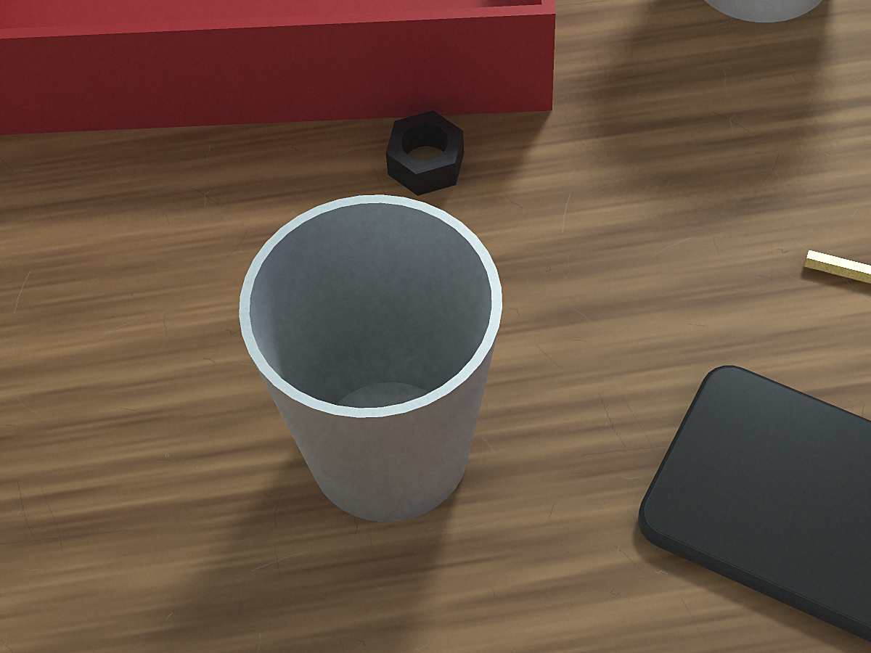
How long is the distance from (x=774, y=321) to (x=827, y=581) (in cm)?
10.1

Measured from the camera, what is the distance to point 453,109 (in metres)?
0.646

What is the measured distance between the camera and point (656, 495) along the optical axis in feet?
1.817

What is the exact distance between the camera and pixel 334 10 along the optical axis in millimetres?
674

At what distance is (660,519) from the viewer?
54.9 centimetres

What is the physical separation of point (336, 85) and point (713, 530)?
0.215 m

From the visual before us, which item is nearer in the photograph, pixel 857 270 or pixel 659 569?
pixel 659 569

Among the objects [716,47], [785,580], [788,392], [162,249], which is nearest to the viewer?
[785,580]

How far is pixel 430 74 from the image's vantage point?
0.628 m

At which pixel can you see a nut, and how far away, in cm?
[424, 136], 63.6 cm

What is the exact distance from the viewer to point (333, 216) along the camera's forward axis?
1.694 ft

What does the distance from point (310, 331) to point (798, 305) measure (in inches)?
6.87

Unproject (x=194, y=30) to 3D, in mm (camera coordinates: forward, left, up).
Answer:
(604, 85, 104)

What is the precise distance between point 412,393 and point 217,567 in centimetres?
8.7

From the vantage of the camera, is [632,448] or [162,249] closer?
[632,448]

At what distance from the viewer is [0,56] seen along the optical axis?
2.012 feet

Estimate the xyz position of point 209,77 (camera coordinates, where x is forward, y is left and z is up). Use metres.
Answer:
(0.626, 0.082, 0.090)

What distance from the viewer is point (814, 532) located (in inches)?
21.46
